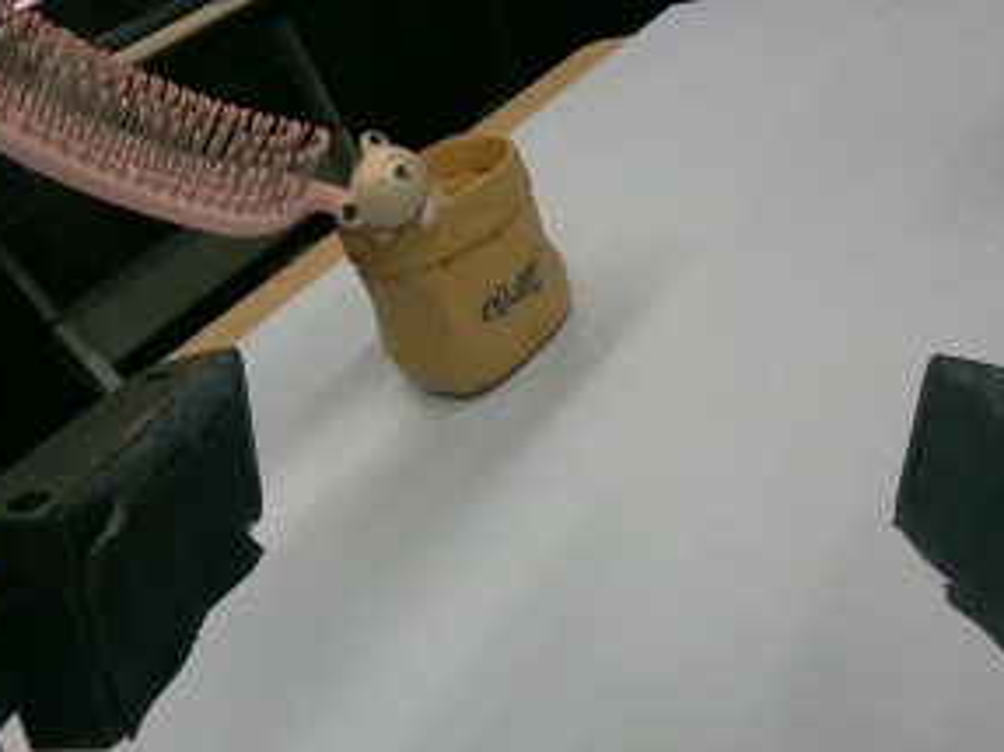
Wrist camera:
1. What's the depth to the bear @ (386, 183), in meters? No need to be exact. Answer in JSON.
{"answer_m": 0.25}
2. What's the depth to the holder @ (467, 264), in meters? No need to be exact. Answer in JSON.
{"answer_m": 0.28}
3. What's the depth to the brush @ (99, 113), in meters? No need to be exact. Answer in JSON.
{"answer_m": 0.22}
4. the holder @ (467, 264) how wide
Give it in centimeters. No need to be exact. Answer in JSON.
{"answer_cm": 7}
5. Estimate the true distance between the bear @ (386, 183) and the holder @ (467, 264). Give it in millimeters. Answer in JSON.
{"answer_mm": 44}
